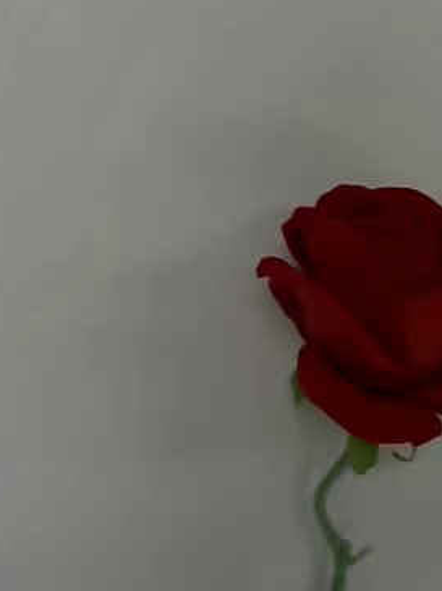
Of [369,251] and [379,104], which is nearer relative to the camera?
[369,251]

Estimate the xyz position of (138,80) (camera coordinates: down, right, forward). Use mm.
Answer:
(-78, -30, 229)

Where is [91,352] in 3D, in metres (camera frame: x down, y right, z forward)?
(0.021, -0.047, 0.241)

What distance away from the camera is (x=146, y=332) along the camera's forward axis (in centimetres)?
24.3

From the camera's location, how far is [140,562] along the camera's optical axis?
0.843 ft

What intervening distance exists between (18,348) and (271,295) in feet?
0.312

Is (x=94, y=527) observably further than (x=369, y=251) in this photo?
Yes

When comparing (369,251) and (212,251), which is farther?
(212,251)

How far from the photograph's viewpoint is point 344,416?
0.196 m

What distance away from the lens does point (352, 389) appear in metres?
0.200

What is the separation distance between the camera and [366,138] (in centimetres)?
24.4

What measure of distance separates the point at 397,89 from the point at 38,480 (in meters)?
0.204

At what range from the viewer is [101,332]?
0.790 ft

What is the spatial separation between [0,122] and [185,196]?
69mm

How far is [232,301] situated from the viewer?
24.6 centimetres

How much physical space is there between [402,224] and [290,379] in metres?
0.084

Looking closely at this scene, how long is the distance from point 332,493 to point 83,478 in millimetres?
100

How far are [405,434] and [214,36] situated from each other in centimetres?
15.5

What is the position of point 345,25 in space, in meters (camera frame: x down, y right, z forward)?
(-0.105, 0.048, 0.236)

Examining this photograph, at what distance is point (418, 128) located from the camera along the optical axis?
0.810ft

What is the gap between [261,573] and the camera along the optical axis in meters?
0.265
